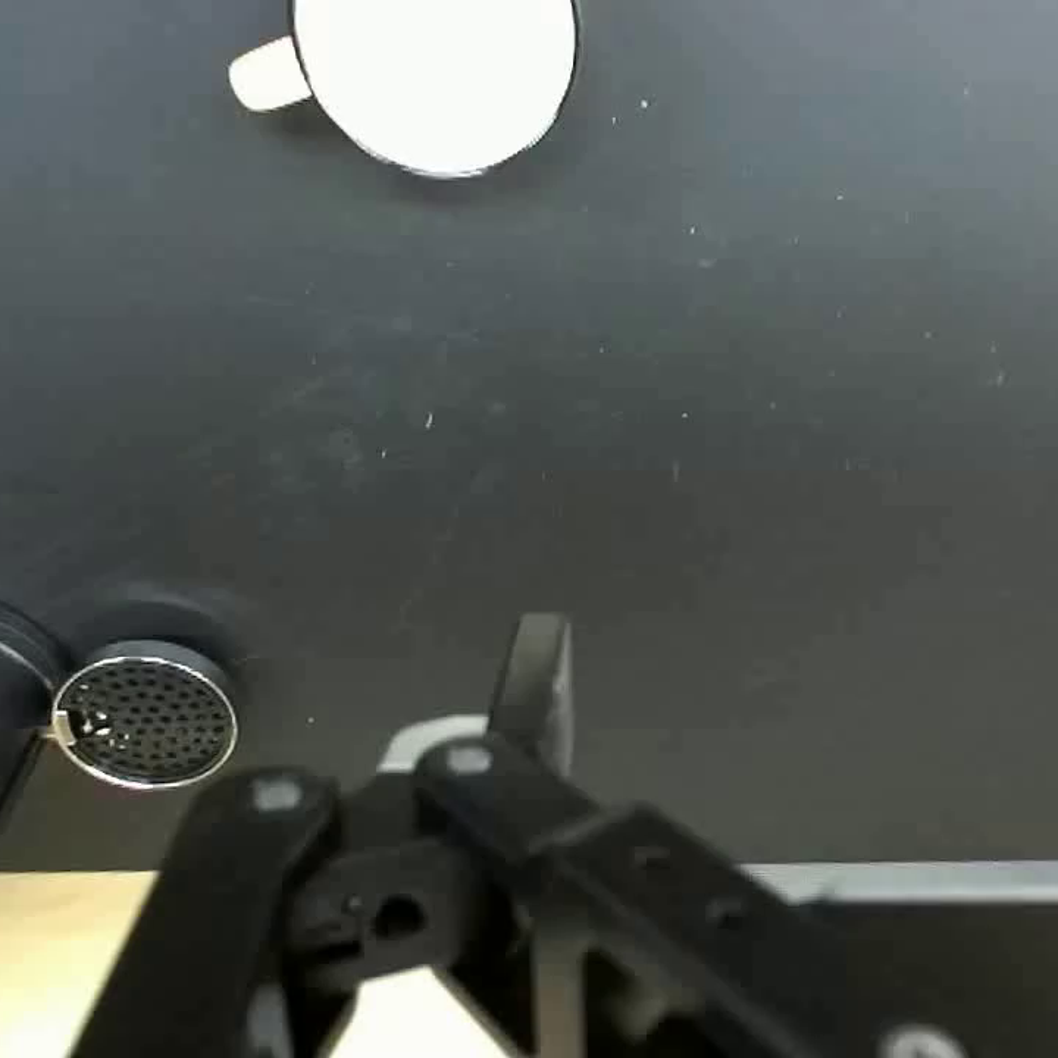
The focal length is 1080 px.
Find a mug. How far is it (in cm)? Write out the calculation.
Location: (440, 75)
Endpoints: (231, 89), (569, 89)
Size in pixels = 569 - 231 = 338 px
True size ≈ 12.0 cm
Depth = focal length × true size / size in pixels = 1080 × 12.0 / 338 = 38.3 cm
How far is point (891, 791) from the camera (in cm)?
72.7
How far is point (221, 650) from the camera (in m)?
0.588
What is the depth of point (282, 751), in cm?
63.3
